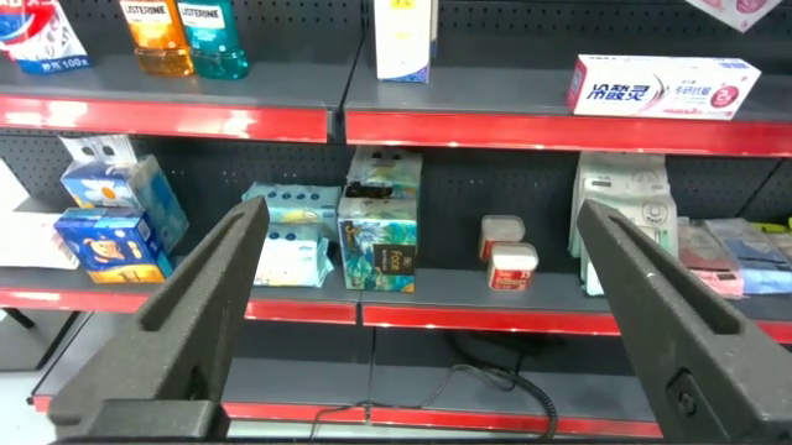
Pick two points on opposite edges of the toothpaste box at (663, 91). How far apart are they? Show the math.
Real size ~ 6.7 cm
Opposite edges: (663, 117), (664, 57)
Size in pixels = sqrt((664 - 663)**2 + (117 - 57)**2) = 60 px
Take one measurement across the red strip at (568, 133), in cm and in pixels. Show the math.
Real size ~ 4.0 cm
Opposite edges: (568, 150), (569, 117)
Size in pixels = sqrt((569 - 568)**2 + (150 - 117)**2) = 33 px
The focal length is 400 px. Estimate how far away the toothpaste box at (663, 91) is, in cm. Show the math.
Distance = focal length * real size / size in pixels = 400 * 6.7 / 60 = 44.7 cm
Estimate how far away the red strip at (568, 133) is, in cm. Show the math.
Distance = focal length * real size / size in pixels = 400 * 4.0 / 33 = 48.5 cm
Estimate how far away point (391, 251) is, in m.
0.702
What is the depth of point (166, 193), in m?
0.807
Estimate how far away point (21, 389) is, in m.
1.084
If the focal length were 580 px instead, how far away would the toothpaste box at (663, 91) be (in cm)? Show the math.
Distance = focal length * real size / size in pixels = 580 * 6.7 / 60 = 64.8 cm
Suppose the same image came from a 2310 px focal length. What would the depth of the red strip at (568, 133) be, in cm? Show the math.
Distance = focal length * real size / size in pixels = 2310 * 4.0 / 33 = 280.0 cm
